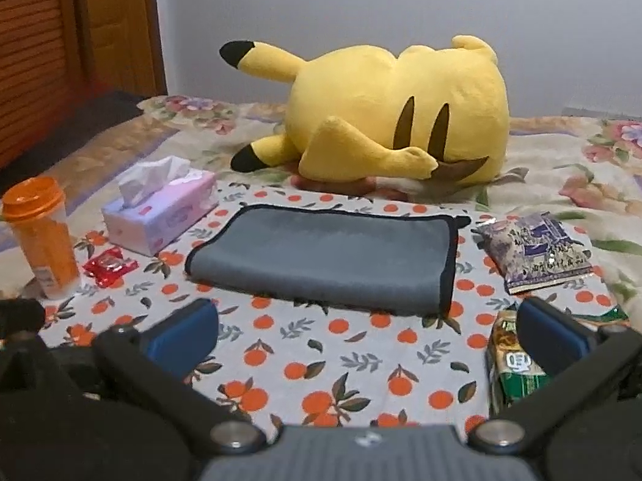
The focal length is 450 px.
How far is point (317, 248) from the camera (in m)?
0.547
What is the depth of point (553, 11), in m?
1.523
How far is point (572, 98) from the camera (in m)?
1.650
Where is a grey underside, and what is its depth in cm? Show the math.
Pixel: (288, 253)
Opposite edges: (198, 249), (444, 268)
Apparent size = sqrt((444 - 198)**2 + (268 - 249)**2) = 247 px
True size ~ 28.9 cm
Distance = focal length * true size / apparent size = 450 * 28.9 / 247 = 52.7 cm
